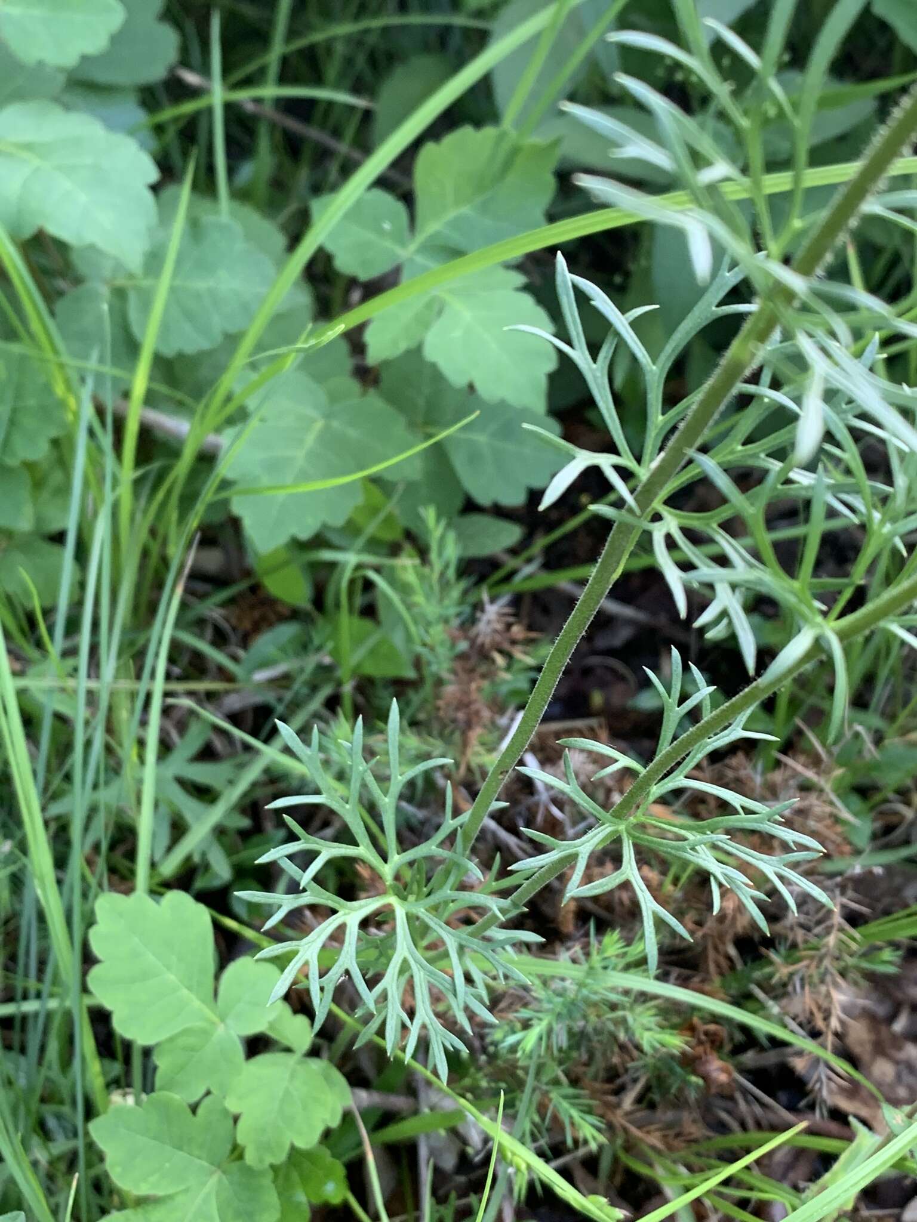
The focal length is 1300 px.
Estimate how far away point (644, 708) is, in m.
0.335
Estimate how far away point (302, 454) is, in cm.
32.4
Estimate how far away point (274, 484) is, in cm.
31.7
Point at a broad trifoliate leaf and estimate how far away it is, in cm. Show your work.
Position in the image: (446, 230)
Edges: (449, 135), (480, 394)
Span in pixels = √((480 − 449)² + (394 − 135)²) = 261 px
True span ≈ 6.5 cm
Depth = focal length × true span / span in pixels = 1300 × 6.5 / 261 = 32.4 cm
